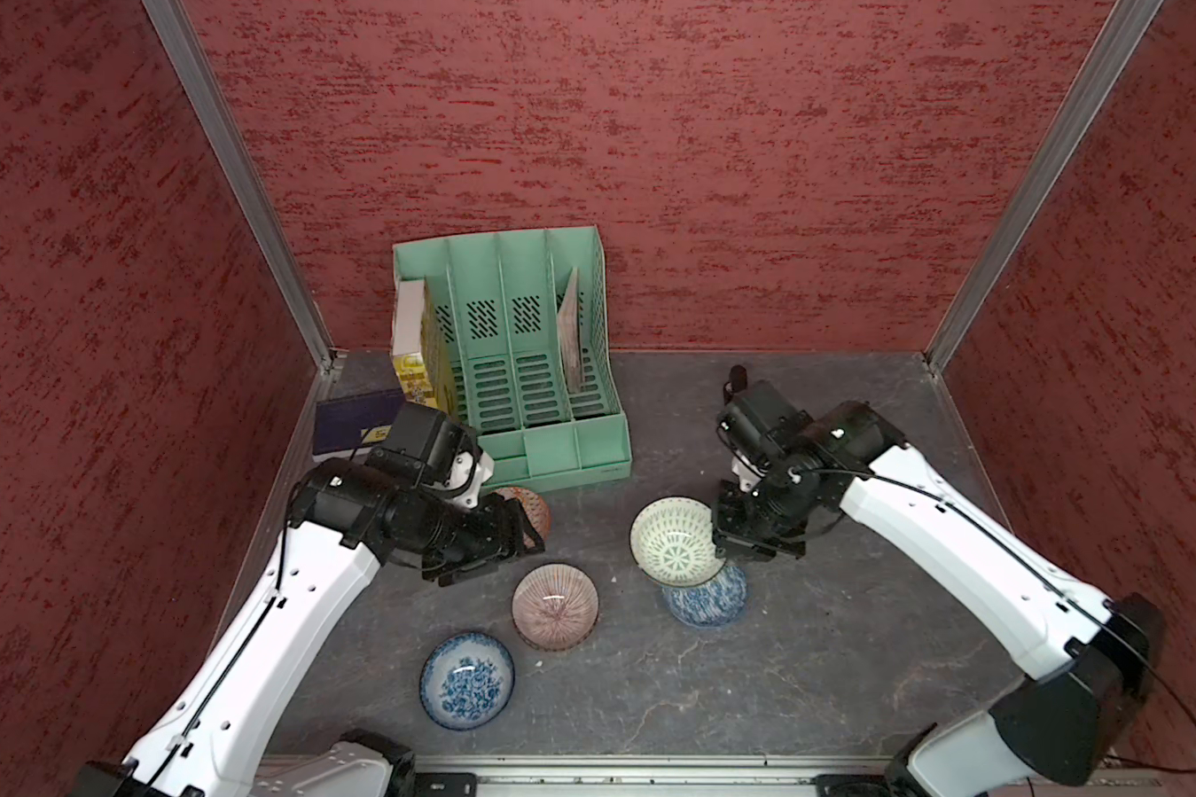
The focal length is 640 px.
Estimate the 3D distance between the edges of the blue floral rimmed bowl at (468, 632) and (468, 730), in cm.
11.6
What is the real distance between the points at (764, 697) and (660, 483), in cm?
35.3
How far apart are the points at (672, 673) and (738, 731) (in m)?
0.11
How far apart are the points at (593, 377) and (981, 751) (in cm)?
81.4
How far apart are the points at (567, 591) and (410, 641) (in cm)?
22.7
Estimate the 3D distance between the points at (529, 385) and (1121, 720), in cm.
93.0
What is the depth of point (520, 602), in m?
0.86
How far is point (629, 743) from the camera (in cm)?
80.4
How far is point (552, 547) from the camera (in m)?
0.98
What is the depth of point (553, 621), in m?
0.88
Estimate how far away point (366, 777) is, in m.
0.62
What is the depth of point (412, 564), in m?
0.60
